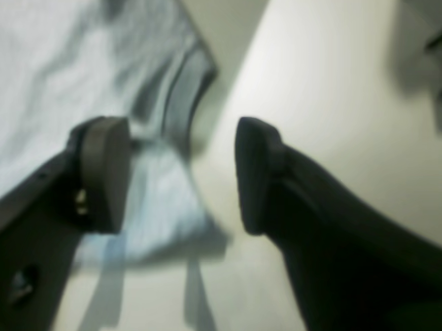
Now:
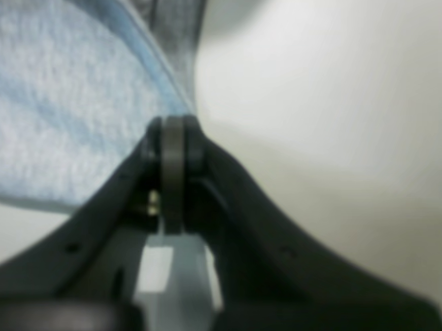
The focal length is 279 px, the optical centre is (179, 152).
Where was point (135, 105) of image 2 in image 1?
[162, 212]
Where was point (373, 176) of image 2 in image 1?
hidden
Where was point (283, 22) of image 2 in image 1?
[228, 148]
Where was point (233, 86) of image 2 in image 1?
[212, 188]
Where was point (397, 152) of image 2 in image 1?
hidden
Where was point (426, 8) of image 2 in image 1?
[297, 123]
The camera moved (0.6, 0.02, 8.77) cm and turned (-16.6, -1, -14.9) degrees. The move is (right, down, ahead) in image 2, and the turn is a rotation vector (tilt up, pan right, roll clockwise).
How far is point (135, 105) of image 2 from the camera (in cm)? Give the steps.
Same point in image 1: (162, 212)
Lens distortion: small
Without the rotation = (162, 212) rotated by (16.6, 1, 14.9) degrees = (163, 125)
Shift in x = 163 - 135 = 28 px
Pixels from centre = 163 - 179 = -16 px
Depth = (focal length * move right - pixels from centre * move ahead) / shift = (279 * 0.6 - (-16) * 8.77) / 28 = (167.4 - (-140.32)) / 28 = 307.72 / 28 = 11.0 cm
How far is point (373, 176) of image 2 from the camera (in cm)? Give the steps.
Same point in image 1: hidden, so can't triangulate
Depth by eye ≈ 11.1 cm
